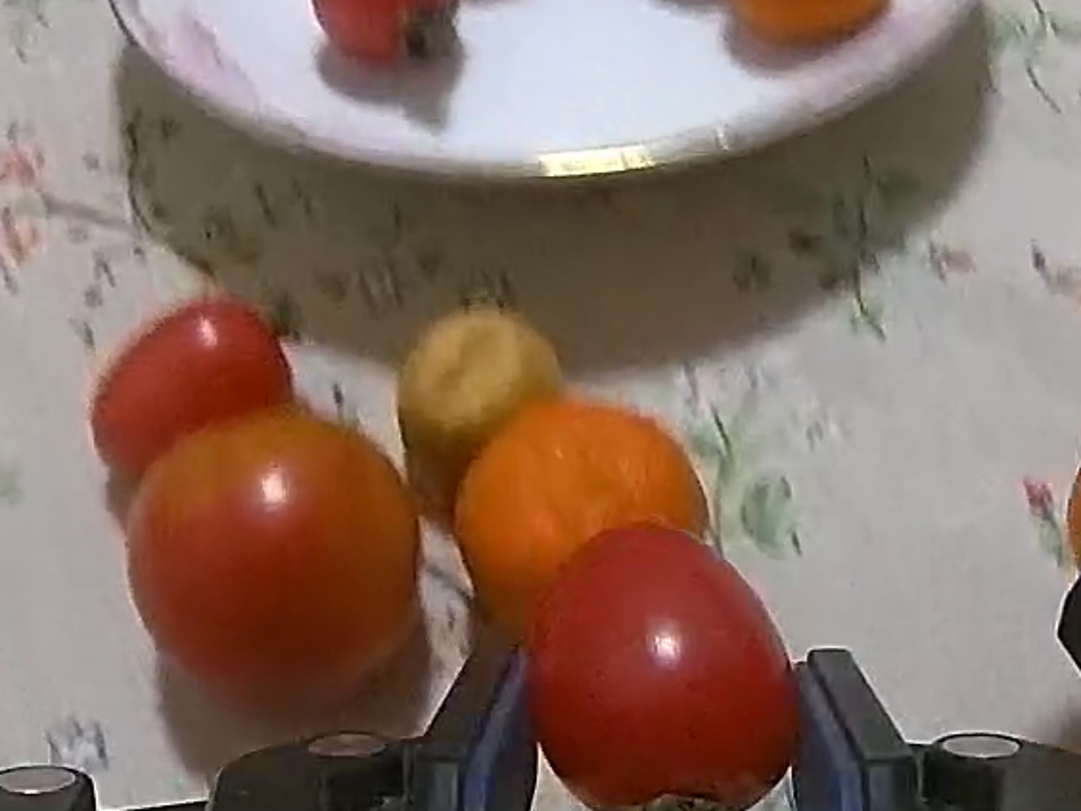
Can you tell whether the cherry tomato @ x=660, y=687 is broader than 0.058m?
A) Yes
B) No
B) No
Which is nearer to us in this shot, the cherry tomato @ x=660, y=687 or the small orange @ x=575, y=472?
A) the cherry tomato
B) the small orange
A) the cherry tomato
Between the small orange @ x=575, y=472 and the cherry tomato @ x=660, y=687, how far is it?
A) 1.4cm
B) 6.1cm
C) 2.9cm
B) 6.1cm
